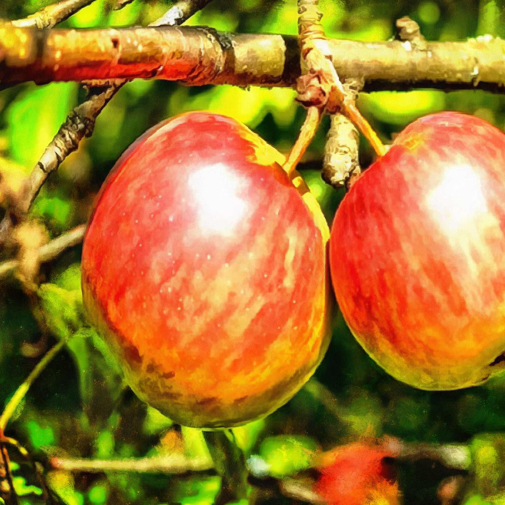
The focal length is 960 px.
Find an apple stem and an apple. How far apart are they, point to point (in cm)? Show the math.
Apple stem: pixel (303, 139), depth ≈ 24.4 cm
Apple: pixel (209, 272), depth ≈ 22.7 cm
Difference across the image ≈ 4.0 cm
Depth difference = 24.4 - 22.7 = 1.7 cm
Total distance = √(difference across the image² + depth difference²) = √(4.0² + 1.7²) = 4.3 cm
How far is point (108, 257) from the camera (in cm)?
23.7
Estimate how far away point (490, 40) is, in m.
0.29
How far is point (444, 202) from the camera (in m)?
0.23
